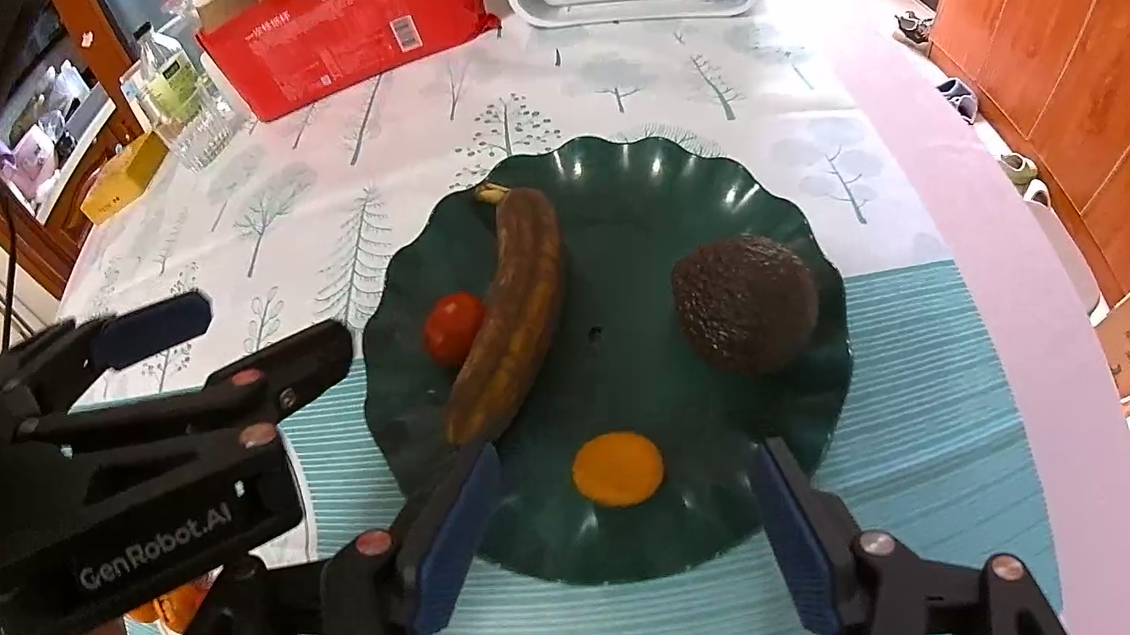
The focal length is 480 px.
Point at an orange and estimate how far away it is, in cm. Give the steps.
Position in the image: (619, 469)
Edge pixels: (572, 469), (663, 469)
Size in the image = 663 − 572 = 91 px
True size ≈ 3.7 cm
Depth = focal length × true size / size in the image = 480 × 3.7 / 91 = 19.5 cm
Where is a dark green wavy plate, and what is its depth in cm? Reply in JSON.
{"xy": [637, 204], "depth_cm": 27.0}
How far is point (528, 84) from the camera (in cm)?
36.2
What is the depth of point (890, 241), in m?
0.262
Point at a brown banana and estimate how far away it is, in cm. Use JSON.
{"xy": [523, 305], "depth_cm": 21.3}
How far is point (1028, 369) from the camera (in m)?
0.213
